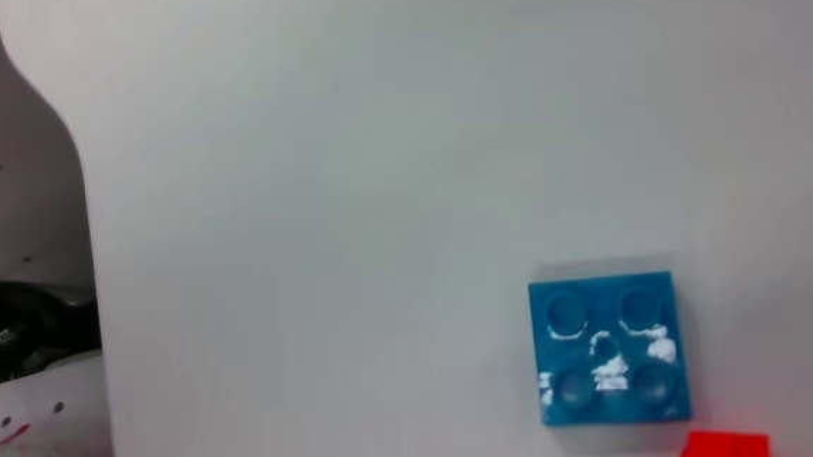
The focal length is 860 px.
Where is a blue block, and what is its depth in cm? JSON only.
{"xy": [606, 332], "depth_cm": 18.8}
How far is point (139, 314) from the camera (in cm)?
23.3
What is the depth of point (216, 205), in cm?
23.5
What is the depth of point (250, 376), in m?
0.22
